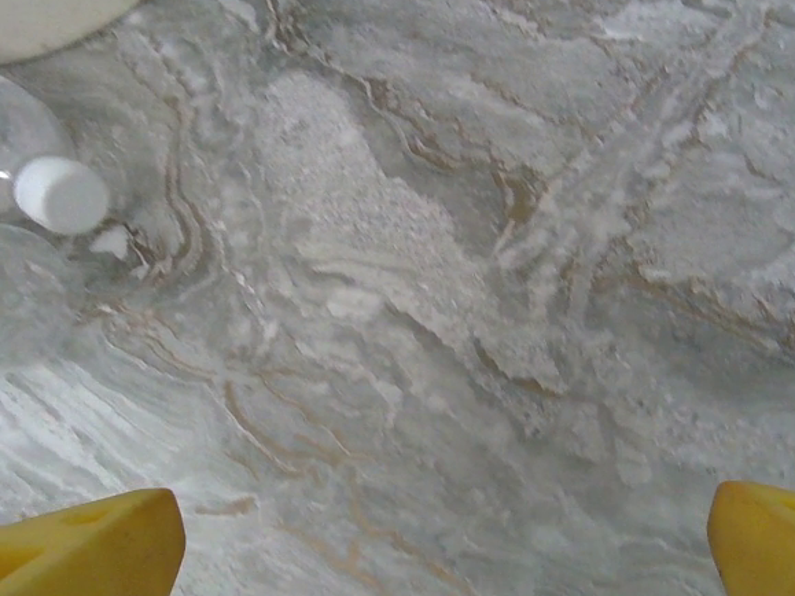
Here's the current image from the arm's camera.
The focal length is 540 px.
how much to nudge the hand left or right for the white cap
Report lengths in mm. Just the number. Use signs: + is left.

161

To line the tool tip up with the white cap, do you move up or down in the image?

up

Suppose you drive the end effector forward by 80mm. Would you still come up short of the white cap? Reply YES or NO.

YES

